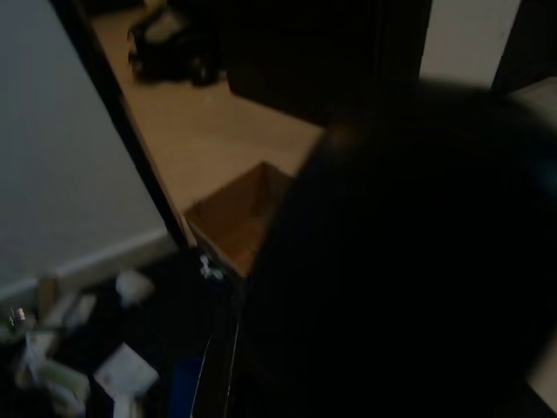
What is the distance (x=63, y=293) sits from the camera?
948 millimetres

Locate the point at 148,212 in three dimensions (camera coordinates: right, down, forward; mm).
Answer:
(-331, 25, 921)

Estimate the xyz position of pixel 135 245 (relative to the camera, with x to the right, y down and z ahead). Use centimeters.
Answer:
(-38.2, 11.4, 96.2)

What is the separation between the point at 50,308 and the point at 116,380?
11.11 inches

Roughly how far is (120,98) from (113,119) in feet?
0.15

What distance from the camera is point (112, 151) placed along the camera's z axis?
0.77 m

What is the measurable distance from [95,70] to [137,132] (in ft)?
0.54

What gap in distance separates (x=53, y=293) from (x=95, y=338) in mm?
178

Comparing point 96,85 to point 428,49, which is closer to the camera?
point 96,85

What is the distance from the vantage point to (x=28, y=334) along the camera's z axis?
2.746 ft

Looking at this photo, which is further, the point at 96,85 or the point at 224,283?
the point at 224,283

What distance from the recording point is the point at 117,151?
771 mm

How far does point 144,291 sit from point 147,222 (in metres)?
0.18

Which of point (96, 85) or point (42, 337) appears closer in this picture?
point (96, 85)

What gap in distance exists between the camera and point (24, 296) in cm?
89.1

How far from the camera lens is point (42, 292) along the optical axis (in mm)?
888

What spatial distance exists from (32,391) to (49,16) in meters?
0.75

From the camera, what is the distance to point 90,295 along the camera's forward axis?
0.94 meters

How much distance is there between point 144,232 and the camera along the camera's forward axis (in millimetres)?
957

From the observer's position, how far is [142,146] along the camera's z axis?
2.583 feet

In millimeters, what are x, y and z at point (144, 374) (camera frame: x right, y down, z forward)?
(-291, 382, 781)
